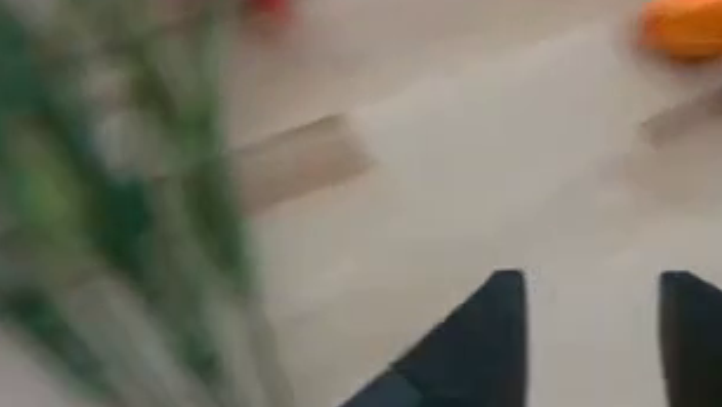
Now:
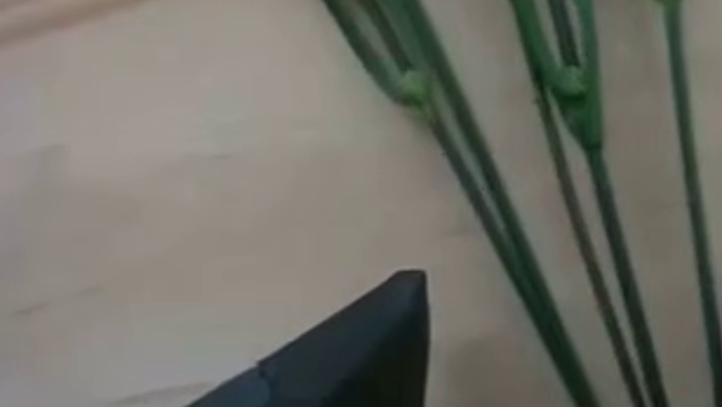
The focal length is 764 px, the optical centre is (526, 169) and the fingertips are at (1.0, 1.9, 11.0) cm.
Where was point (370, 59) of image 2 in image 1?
[77, 368]
